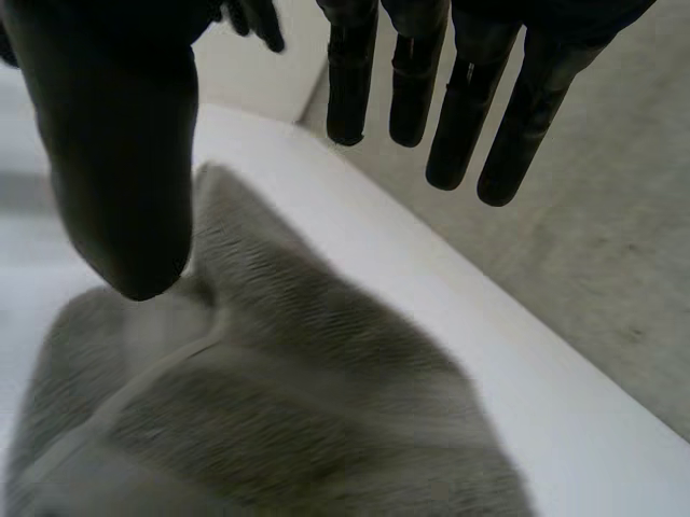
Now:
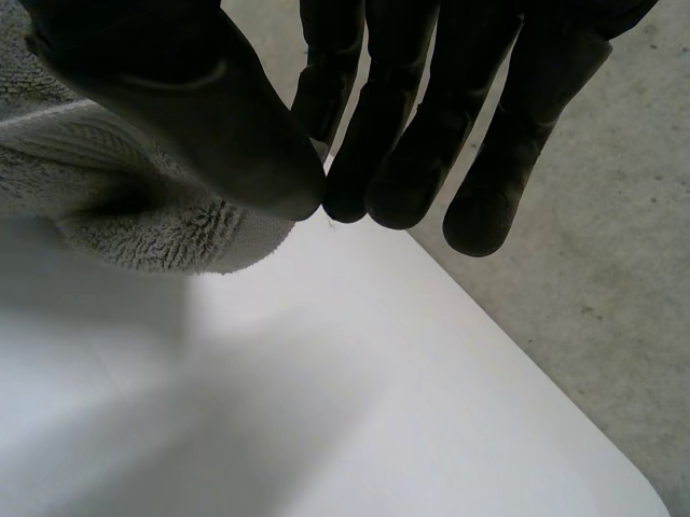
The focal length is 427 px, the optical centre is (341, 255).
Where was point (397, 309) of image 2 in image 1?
[596, 452]
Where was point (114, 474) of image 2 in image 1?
out of view
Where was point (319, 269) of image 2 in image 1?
[514, 417]
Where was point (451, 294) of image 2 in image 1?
[632, 414]
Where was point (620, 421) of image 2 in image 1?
out of view
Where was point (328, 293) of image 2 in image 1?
[533, 448]
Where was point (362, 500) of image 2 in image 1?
out of view
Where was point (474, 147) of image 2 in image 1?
[635, 249]
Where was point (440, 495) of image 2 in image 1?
out of view
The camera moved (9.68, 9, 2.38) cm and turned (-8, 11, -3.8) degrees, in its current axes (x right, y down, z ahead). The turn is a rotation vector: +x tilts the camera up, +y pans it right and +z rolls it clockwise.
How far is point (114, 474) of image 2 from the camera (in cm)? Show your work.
Same point in image 1: out of view, so can't triangulate
Depth ≈ 17.6 cm
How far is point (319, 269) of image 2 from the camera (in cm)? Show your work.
Same point in image 1: (514, 417)
Lens distortion: small
Corrected for the turn = (514, 417) rotated by (8, -11, 3.8) degrees = (411, 353)
Shift in x = 411 - 319 = 92 px
Pixels from centre = 411 - 341 = 70 px
Depth = (focal length · move right - pixels from centre · move ahead) / shift = (427 · 9.68 - 70 · 2.38) / 92 = (4133.36 - 166.6) / 92 = 3966.76 / 92 = 43.1 cm
